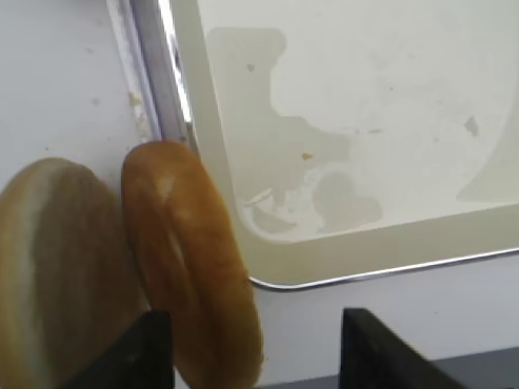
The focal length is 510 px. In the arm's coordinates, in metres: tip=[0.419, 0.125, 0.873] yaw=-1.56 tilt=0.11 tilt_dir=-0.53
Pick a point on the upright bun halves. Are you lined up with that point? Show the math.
Upright bun halves: pixel (192, 268)
Where the gripper would land: (254, 317)
Offset right in the picture ≈ -0.016 m
Offset up in the picture ≈ 0.012 m
Picture right, in the arm's axes = (cos(yaw), sin(yaw)) = (cos(-1.56), sin(-1.56)) = (0.011, -1.000)
Picture up, in the arm's axes = (-sin(yaw), cos(yaw)) = (1.000, 0.011)
Move = offset right × picture right + offset up × picture up = -0.016 × (0.011, -1.000) + 0.012 × (1.000, 0.011) = (0.012, 0.016) m
Target = tip + move = (0.419, 0.125) + (0.012, 0.016) = (0.431, 0.141) m
Distance to move = √(0.012² + 0.016²) = 0.02000 m
Lined up (within 0.02 m)? 0.02000 ≥ 0.02, so no
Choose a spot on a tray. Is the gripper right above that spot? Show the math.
Tray: pixel (379, 258)
Where the gripper would land: (254, 317)
Offset right in the picture ≈ 0.054 m
Offset up in the picture ≈ -0.008 m, ignoring height (the point only appears above the landing spot because of the viewpoint)
Picture right, in the arm's axes = (cos(yaw), sin(yaw)) = (cos(-1.56), sin(-1.56)) = (0.011, -1.000)
Picture up, in the arm's axes = (-sin(yaw), cos(yaw)) = (1.000, 0.011)
Move = offset right × picture right + offset up × picture up = 0.054 × (0.011, -1.000) + (-0.008) × (1.000, 0.011) = (-0.007, -0.054) m
Target = tip + move = (0.419, 0.125) + (-0.007, -0.054) = (0.412, 0.071) m
Distance to move = √((-0.007)² + (-0.054)²) = 0.054 m
Lined up (within 0.02 m)? 0.054 ≥ 0.02, so no
